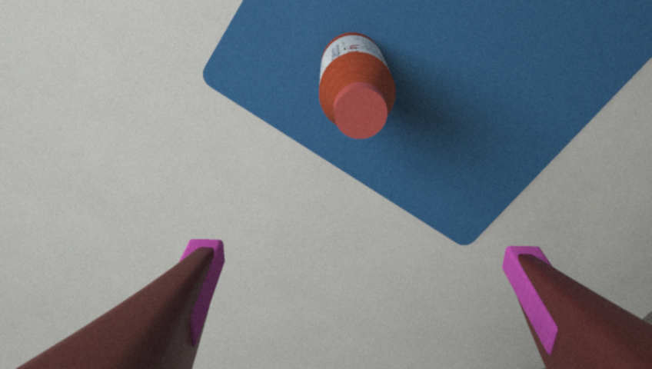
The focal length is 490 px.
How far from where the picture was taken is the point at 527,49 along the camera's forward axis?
0.391 meters

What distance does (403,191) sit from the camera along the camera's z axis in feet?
1.465

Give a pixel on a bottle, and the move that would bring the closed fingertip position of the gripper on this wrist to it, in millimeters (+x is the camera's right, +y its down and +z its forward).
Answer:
(355,85), offset (6, -74, 144)

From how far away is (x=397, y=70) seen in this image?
0.399 metres

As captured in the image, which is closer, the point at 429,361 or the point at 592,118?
the point at 592,118

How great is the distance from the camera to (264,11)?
0.380m

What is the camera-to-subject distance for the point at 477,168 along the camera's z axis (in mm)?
436

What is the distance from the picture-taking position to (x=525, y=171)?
1.434 feet

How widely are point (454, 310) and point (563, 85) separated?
24.3 cm

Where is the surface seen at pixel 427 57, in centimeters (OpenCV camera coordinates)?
(8.1, -10.2, 39.5)

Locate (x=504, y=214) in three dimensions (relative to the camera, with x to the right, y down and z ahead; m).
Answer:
(0.165, 0.027, 0.457)

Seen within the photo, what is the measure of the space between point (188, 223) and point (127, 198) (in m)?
0.059

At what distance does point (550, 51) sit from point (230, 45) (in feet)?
0.832

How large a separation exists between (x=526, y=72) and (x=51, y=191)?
0.427m

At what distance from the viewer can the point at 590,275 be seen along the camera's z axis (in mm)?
486

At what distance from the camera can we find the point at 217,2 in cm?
37.9

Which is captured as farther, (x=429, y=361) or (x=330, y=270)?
(x=429, y=361)
